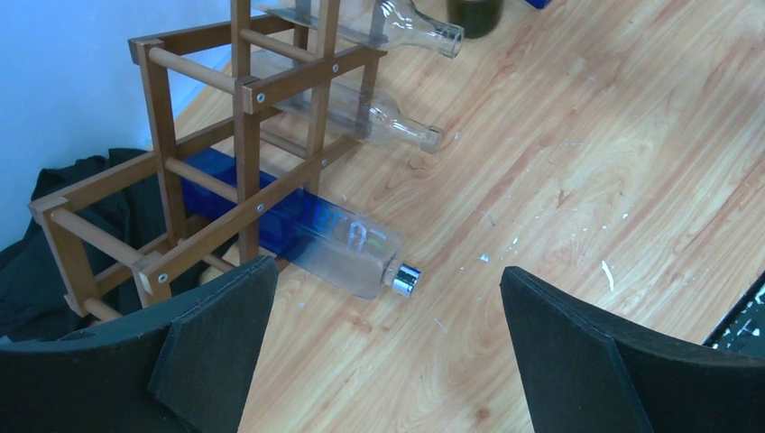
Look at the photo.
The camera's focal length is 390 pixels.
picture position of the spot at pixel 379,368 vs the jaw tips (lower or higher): Lower.
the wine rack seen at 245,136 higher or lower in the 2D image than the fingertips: Higher.
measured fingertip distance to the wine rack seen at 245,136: 21.3 centimetres.
